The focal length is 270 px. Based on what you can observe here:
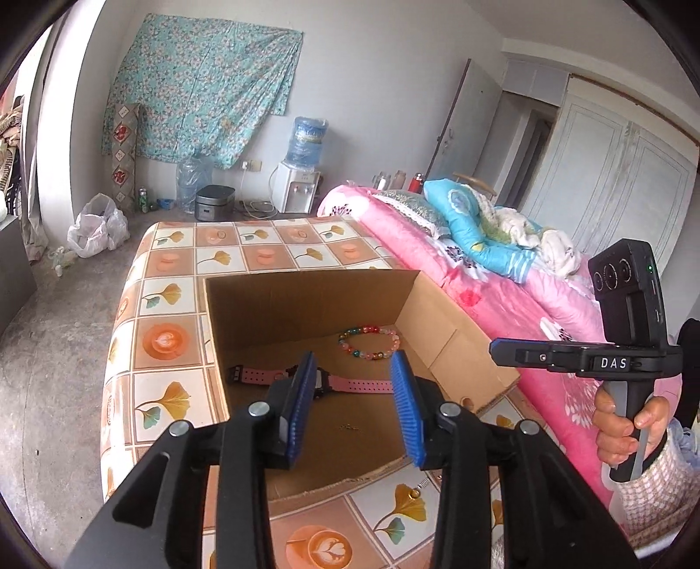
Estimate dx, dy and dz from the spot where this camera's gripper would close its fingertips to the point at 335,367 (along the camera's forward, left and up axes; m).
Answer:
(0.219, 0.020, -0.060)

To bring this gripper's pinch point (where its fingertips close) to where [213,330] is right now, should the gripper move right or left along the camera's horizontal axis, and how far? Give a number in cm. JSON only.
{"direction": "left", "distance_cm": 11.6}

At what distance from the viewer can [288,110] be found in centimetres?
161.7

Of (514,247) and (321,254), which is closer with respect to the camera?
(321,254)

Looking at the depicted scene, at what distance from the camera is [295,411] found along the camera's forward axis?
0.081 meters

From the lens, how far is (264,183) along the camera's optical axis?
190.8cm

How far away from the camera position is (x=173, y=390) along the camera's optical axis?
0.245 m

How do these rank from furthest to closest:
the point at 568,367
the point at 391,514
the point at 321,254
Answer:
the point at 321,254, the point at 391,514, the point at 568,367

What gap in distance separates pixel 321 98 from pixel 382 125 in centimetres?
60.1

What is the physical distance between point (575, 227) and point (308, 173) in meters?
2.467

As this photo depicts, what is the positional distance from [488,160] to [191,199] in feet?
10.553

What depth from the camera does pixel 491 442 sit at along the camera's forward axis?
0.216 feet

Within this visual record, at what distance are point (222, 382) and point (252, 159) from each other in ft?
6.615

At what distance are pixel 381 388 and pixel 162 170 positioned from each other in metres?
2.004

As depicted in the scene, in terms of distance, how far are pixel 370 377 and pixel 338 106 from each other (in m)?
2.112

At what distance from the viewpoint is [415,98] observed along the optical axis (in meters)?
1.888

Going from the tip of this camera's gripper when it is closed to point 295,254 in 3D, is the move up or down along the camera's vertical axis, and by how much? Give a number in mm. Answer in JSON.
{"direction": "up", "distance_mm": 122}

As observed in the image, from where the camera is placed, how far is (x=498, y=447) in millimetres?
64

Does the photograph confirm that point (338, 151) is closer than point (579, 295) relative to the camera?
No

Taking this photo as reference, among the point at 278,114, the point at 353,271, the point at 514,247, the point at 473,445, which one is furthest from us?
the point at 278,114

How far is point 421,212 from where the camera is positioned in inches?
31.73

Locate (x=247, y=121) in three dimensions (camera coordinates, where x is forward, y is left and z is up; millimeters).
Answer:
(1528, 732, 1237)

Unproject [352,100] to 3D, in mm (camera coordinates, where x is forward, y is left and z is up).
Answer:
(1739, -16, 1553)

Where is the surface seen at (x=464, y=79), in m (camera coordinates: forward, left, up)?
(1.834, -1.114, 2.116)

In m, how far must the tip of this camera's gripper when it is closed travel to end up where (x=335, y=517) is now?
0.190

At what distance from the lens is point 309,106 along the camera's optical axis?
1655 millimetres
